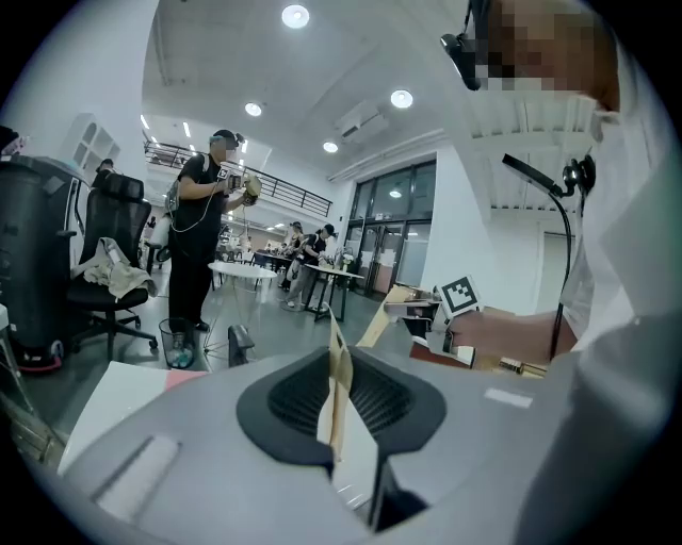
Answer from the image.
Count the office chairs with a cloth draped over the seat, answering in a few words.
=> One chair
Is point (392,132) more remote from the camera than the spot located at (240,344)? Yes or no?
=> Yes
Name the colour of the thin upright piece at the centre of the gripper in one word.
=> Beige
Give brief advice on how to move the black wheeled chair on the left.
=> Roll it gently by the backrest
